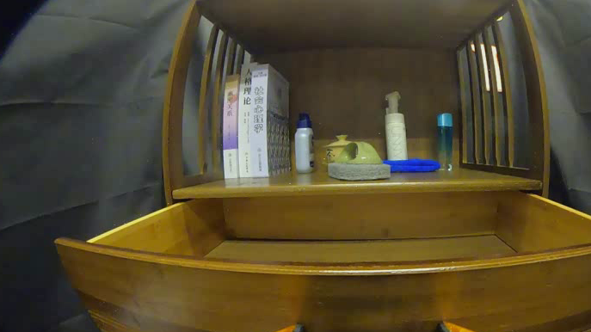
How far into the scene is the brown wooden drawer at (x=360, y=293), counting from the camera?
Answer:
12.1 cm
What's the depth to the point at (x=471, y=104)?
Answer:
52.5 cm
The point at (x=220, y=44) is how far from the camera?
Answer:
53.1 cm
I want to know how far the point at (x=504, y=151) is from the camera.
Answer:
40.4 cm
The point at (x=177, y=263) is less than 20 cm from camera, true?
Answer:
yes
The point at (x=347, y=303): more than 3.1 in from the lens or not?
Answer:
yes
